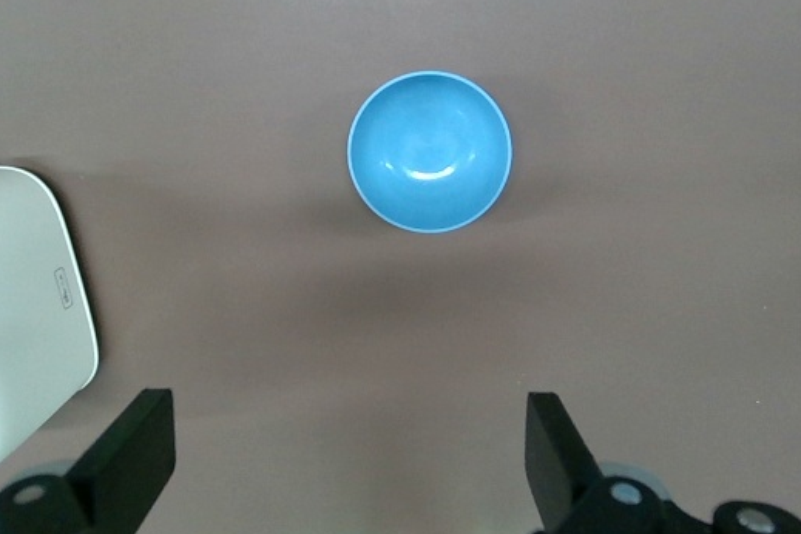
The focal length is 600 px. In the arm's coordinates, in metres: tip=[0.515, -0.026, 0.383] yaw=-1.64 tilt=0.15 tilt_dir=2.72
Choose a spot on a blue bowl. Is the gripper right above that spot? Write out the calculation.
Blue bowl: at (428, 141)
Spot straight below the gripper: (399, 155)
Error right in the picture ≈ 0.025 m
Error up in the picture ≈ 0.012 m
Picture right, in the arm's axes = (cos(yaw), sin(yaw)) = (cos(-1.64), sin(-1.64)) = (-0.069, -0.998)
Picture up, in the arm's axes = (-sin(yaw), cos(yaw)) = (0.998, -0.069)
Move = error right × picture right + error up × picture up = 0.025 × (-0.069, -0.998) + 0.012 × (0.998, -0.069) = (0.010, -0.026) m
New position = tip + move = (0.515, -0.026) + (0.010, -0.026) = (0.525, -0.052) m
Distance to move = √(0.010² + (-0.026)²) = 0.028 m
Lined up (within 0.02 m)? 0.028 ≥ 0.02, so no
